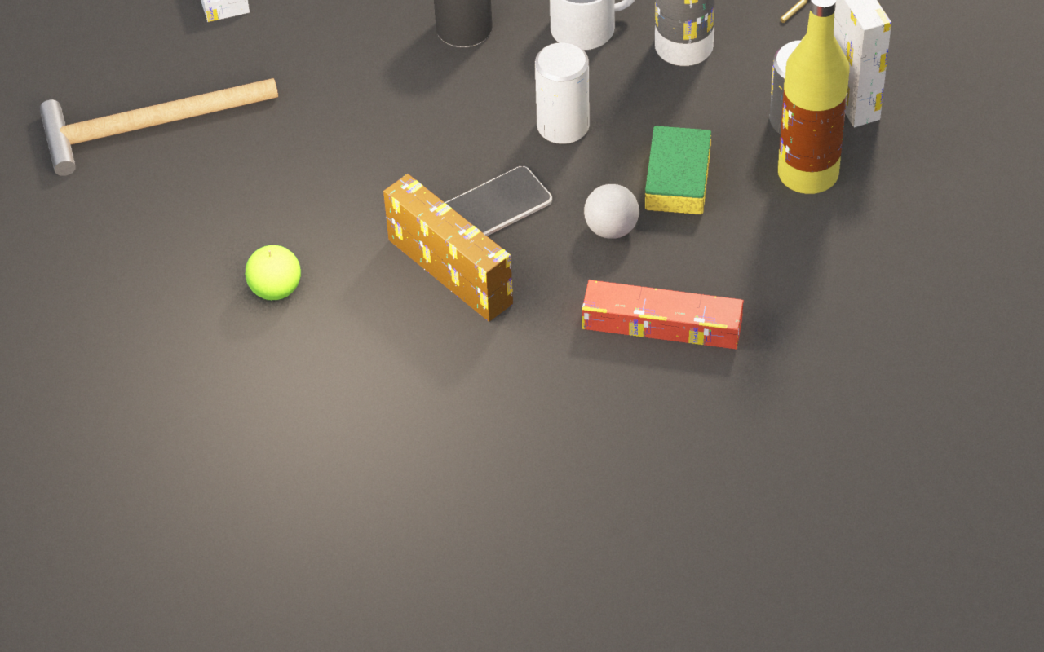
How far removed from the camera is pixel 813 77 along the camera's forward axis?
307.1 cm

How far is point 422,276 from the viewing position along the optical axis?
3.16 m

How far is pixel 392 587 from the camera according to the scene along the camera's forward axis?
9.458 feet

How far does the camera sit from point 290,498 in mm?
2961

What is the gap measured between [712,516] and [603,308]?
11.77 inches

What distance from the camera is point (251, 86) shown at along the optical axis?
332.9 cm

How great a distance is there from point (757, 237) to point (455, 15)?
1.647 feet

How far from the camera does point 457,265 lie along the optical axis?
10.121ft

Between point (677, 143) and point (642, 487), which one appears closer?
point (642, 487)

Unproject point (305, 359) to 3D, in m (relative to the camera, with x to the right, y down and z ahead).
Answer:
(-0.257, 0.040, 3.084)

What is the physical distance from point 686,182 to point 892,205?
0.845ft

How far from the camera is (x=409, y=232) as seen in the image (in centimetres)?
313.5

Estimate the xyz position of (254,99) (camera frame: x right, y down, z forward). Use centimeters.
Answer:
(-34.3, -29.0, 333.1)

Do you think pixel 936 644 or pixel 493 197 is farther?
pixel 493 197

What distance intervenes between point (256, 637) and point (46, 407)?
41.7 centimetres

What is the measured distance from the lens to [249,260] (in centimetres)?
311.6
